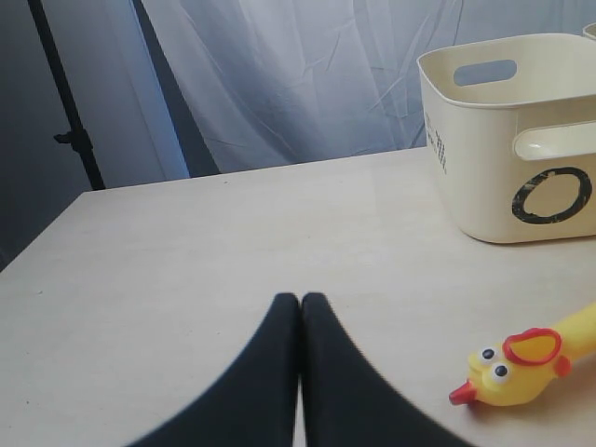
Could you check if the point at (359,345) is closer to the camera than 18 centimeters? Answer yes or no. No.
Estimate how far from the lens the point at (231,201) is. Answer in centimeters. 63.0 centimeters or so.
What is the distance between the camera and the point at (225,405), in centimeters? It's 6.8 centimeters away.
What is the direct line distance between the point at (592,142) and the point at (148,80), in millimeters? Just about 872 millimeters.
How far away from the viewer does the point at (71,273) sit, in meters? Around 0.537 meters.
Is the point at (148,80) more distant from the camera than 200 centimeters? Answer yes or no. No.
